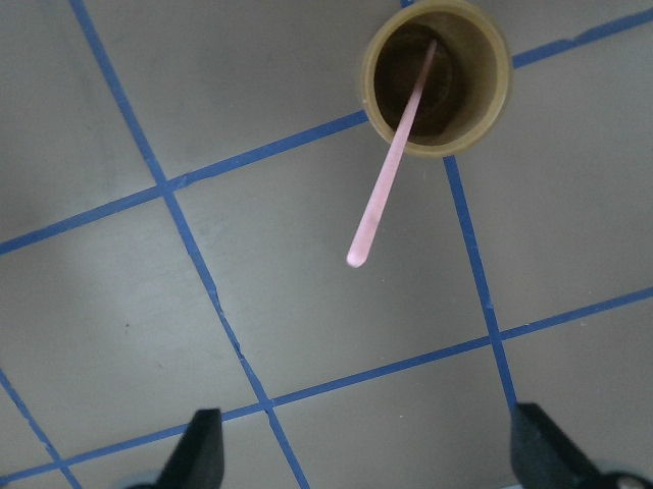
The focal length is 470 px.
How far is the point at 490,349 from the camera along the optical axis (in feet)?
1.50

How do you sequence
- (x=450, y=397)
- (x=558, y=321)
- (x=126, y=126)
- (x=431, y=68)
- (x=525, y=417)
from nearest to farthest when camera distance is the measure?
(x=525, y=417) → (x=431, y=68) → (x=126, y=126) → (x=558, y=321) → (x=450, y=397)

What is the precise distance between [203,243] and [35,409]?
10.50 inches

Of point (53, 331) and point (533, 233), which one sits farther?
point (53, 331)

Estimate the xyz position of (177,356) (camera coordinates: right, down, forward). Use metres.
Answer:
(-0.149, 0.109, 0.465)

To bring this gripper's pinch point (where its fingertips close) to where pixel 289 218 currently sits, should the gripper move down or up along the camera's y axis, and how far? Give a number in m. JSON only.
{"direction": "up", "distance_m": 0.081}

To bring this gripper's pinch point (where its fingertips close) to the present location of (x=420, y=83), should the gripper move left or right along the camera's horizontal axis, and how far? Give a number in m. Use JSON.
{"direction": "right", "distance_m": 0.048}

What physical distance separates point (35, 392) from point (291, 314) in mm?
281

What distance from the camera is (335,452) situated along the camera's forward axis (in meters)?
0.50

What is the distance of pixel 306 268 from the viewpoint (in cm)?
43.1

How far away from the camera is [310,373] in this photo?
47.0 centimetres

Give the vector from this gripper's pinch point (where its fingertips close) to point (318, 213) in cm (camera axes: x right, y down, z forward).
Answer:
(-2.0, -8.5, 25.3)

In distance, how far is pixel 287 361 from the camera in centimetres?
46.6

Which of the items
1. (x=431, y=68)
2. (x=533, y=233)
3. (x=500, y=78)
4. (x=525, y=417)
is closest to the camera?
(x=525, y=417)

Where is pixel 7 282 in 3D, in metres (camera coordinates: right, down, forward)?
(-0.300, 0.036, 0.441)

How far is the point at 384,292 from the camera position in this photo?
0.44m

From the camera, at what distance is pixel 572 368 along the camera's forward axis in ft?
1.52

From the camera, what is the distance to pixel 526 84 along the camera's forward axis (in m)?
0.38

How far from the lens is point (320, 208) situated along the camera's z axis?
16.22 inches

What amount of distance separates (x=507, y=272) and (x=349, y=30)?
248mm

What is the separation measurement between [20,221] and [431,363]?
40.0 centimetres

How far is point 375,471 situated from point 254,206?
317 mm

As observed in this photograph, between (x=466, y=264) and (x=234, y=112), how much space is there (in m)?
0.24

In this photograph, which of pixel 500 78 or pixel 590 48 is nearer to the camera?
pixel 500 78

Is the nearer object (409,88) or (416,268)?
(409,88)

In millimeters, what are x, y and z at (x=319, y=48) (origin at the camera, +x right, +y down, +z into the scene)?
(-7, -152, 368)

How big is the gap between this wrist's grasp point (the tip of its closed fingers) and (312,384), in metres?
0.33
